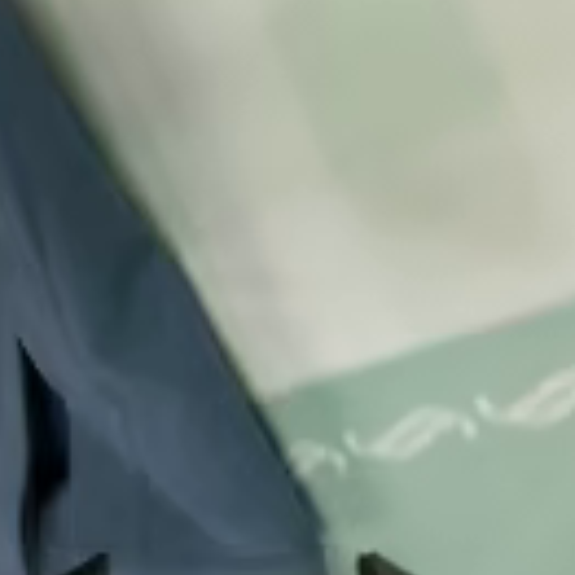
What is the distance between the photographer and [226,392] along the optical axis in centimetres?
26.1

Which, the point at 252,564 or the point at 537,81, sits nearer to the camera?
the point at 537,81

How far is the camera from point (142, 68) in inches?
9.82

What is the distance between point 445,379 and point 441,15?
7.8cm

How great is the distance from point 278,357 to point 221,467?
0.120 ft

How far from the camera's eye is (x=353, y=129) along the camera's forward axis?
222 millimetres

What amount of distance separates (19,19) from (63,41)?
1.3 cm

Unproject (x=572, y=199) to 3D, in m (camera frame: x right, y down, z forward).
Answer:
(0.055, -0.017, 0.202)

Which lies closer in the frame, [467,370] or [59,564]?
[467,370]

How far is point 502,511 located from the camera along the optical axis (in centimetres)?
23.3

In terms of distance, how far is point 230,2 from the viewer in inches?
9.05

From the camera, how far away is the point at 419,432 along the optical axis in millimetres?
238

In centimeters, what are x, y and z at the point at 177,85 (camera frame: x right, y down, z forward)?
(-2.6, -4.8, 24.5)

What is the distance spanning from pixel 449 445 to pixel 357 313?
0.123 ft

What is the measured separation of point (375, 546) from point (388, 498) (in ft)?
0.05

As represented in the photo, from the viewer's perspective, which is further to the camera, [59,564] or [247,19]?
[59,564]

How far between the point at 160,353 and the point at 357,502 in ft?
0.21

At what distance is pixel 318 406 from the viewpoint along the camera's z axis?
251mm

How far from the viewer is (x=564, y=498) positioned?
223mm

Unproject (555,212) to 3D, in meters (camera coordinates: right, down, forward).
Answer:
(0.052, -0.014, 0.203)

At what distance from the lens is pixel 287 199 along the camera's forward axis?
0.781 ft
